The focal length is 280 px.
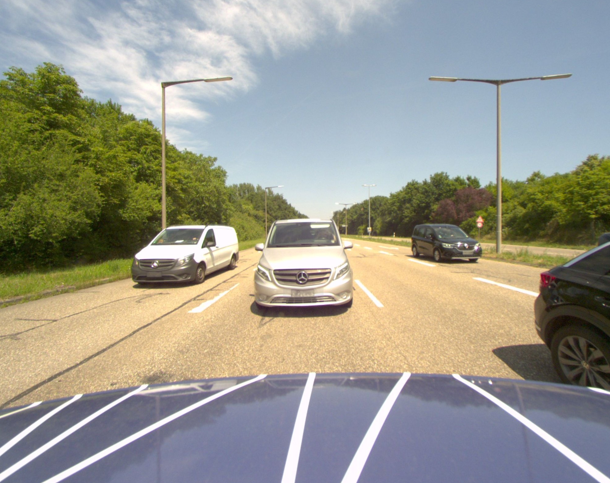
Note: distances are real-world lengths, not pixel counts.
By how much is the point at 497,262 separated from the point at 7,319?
53.5ft

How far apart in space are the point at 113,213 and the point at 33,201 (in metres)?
5.71

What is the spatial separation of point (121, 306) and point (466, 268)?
1184cm

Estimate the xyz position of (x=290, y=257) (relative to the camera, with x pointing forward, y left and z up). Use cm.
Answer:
(548, 28, -30)

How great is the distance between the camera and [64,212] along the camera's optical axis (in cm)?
1010

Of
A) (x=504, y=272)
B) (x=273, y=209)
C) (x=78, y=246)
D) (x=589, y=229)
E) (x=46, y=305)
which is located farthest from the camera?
(x=273, y=209)

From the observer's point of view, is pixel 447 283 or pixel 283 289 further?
pixel 447 283

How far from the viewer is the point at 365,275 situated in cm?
1018

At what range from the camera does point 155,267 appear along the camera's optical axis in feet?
25.8

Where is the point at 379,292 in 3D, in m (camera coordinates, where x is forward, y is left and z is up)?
(7.34, -1.98, -1.34)

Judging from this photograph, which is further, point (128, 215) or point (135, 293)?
point (128, 215)

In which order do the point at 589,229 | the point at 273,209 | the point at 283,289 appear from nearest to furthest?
1. the point at 283,289
2. the point at 589,229
3. the point at 273,209

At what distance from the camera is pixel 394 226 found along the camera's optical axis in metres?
77.1

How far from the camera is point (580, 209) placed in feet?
73.6

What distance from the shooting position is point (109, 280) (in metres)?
9.53

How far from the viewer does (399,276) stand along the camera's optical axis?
980 cm

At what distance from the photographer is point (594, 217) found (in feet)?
71.1

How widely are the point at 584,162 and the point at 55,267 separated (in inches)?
2250

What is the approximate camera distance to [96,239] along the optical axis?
51.6ft

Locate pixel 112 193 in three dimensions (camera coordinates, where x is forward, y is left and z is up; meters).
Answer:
(15.01, 10.13, 2.56)

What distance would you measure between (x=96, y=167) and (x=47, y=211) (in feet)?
16.5

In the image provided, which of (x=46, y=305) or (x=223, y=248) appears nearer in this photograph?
(x=46, y=305)

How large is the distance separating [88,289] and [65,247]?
8085 mm
